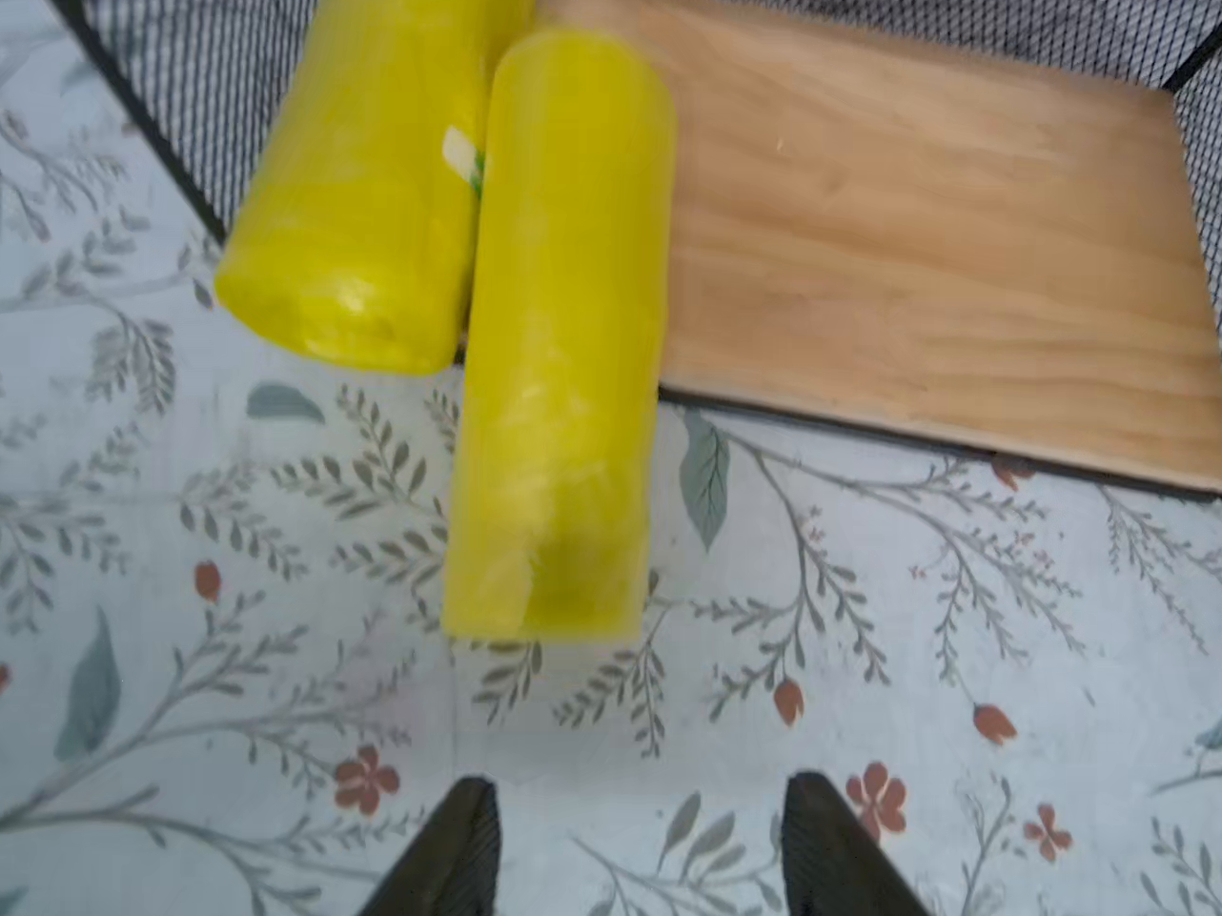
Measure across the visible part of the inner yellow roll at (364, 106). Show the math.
Real span ≈ 4.7 cm
Edge pixels: (291, 81), (483, 148)
Span in pixels = √((483 - 291)² + (148 - 81)²) = 203 px
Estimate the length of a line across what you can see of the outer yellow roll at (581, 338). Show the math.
Real span ≈ 4.4 cm
Edge pixels: (469, 330), (663, 345)
Span in pixels = √((663 - 469)² + (345 - 330)²) = 195 px
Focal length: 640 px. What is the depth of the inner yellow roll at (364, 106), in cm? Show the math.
Depth = focal length · real span / span in pixels = 640 · 4.7 / 203 = 14.8 cm
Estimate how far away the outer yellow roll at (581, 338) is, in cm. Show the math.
Depth = focal length · real span / span in pixels = 640 · 4.4 / 195 = 14.4 cm
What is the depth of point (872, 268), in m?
0.198
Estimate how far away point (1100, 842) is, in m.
0.161
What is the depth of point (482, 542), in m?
0.132
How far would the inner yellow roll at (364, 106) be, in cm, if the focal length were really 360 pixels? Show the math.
Depth = focal length · real span / span in pixels = 360 · 4.7 / 203 = 8.3 cm
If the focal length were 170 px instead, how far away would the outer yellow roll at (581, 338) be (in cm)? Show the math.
Depth = focal length · real span / span in pixels = 170 · 4.4 / 195 = 3.8 cm
